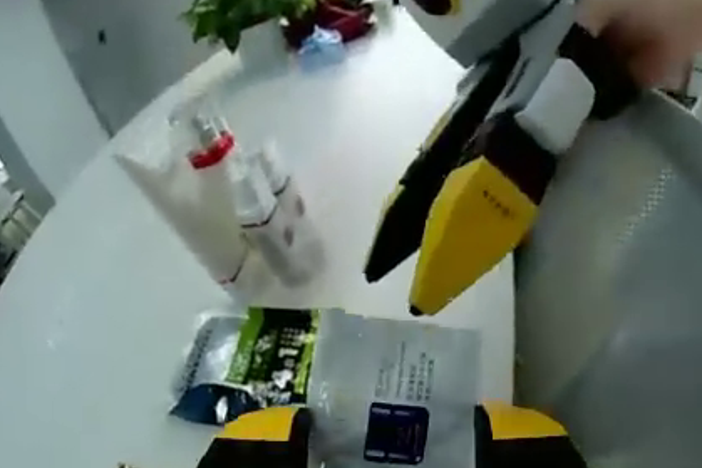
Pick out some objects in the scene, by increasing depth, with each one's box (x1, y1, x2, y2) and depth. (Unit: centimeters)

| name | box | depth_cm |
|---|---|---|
| white bottle with red band | [117, 119, 270, 302] | 23.1 |
| green snack packet | [173, 309, 320, 424] | 26.6 |

